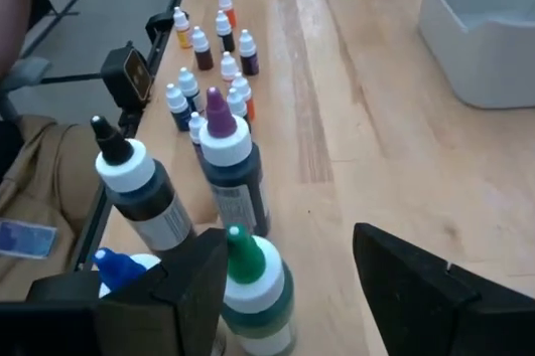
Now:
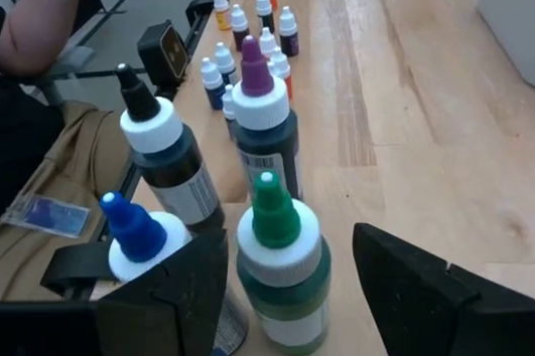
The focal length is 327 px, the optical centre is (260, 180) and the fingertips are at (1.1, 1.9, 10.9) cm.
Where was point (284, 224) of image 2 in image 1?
[251, 265]
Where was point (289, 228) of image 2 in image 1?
[256, 267]
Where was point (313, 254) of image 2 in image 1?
[277, 285]
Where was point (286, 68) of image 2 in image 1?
[247, 91]
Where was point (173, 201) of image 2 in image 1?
[150, 232]
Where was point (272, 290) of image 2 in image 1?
[246, 316]
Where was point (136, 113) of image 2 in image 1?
[110, 157]
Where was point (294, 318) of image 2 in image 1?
[266, 335]
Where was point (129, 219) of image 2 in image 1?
[118, 270]
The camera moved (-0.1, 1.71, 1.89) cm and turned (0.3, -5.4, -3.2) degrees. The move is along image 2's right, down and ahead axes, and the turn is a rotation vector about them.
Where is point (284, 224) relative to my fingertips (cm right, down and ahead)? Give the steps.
Same point in image 1: (251, 265)
Lens distortion: small
With the camera's turn undone = (251, 265) rotated by (-0.3, 5.4, 3.2) degrees = (277, 267)
Disparity in y = 267 − 224 = 43 px
Pixels from centre = 267 − 180 = 87 px
Depth = (focal length × move down − pixels from centre × move ahead) / disparity = (327 × 1.71 − 87 × 1.89) / 43 = (559.17 − 164.43) / 43 = 394.74 / 43 = 9.2 cm
Right of the camera = (x − centre x) × depth / focal length = (284 − 260) × 9.2 / 327 = 0.7 cm
Down from the camera = (y − centre y) × depth / focal length = (224 − 180) × 9.2 / 327 = 1.2 cm
From the fingertips = (right, down, depth) − fingertips = (0.7, 1.2, 9.2) − (1.1, 1.9, 10.9) = (-0.4, -0.7, -1.7) cm
Between the fingers? maybe
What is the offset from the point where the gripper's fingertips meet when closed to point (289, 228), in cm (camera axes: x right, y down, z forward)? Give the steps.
Same point in image 1: (256, 267)
Lens distortion: small
With the camera's turn undone = (256, 267) rotated by (-0.3, 5.4, 3.2) degrees = (282, 270)
Disparity in y = 270 − 228 = 42 px
Pixels from centre = 270 − 180 = 90 px
Depth = (focal length × move down − pixels from centre × move ahead) / disparity = (327 × 1.71 − 90 × 1.89) / 42 = (559.17 − 170.1) / 42 = 389.07 / 42 = 9.3 cm
Right of the camera = (x − centre x) × depth / focal length = (289 − 260) × 9.3 / 327 = 0.8 cm
Down from the camera = (y − centre y) × depth / focal length = (228 − 180) × 9.3 / 327 = 1.4 cm
From the fingertips = (right, down, depth) − fingertips = (0.8, 1.4, 9.3) − (1.1, 1.9, 10.9) = (-0.3, -0.5, -1.6) cm
Between the fingers? maybe
